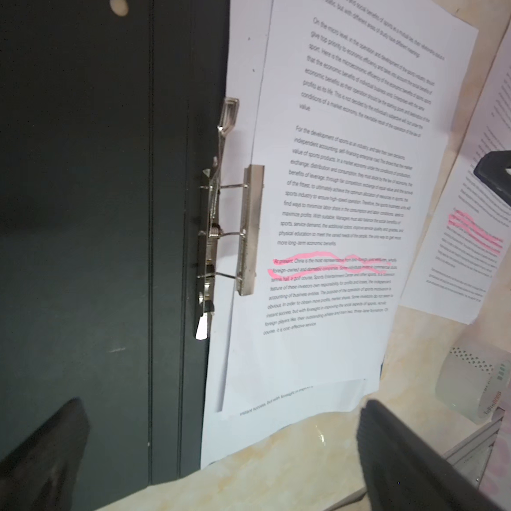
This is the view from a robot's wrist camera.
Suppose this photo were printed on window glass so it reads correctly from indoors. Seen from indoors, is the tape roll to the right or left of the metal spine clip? Right
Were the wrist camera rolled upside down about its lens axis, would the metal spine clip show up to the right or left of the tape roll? Right
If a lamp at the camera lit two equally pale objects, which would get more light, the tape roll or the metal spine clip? The metal spine clip
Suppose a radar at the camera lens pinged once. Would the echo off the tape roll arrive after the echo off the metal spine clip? Yes
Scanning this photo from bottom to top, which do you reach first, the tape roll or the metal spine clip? The tape roll
